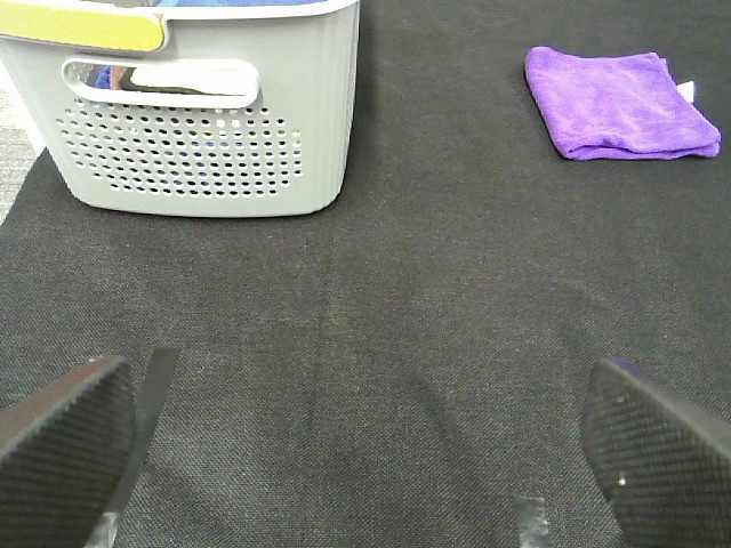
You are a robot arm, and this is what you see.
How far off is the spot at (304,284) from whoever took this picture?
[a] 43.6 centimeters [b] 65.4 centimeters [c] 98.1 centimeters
[a] 43.6 centimeters
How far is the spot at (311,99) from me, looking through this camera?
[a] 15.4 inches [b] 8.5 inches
[a] 15.4 inches
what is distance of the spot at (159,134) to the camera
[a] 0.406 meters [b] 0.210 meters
[a] 0.406 meters
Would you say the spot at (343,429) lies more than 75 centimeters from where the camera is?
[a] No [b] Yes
[a] No
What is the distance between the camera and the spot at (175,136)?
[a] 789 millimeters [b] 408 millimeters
[b] 408 millimeters
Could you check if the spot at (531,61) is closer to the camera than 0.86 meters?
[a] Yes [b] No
[a] Yes
